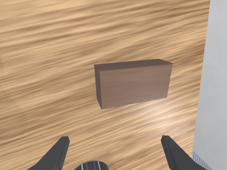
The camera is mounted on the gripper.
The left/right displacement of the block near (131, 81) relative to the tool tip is 2.1 centimetres to the right.
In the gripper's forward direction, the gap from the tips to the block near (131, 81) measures 7.2 centimetres.
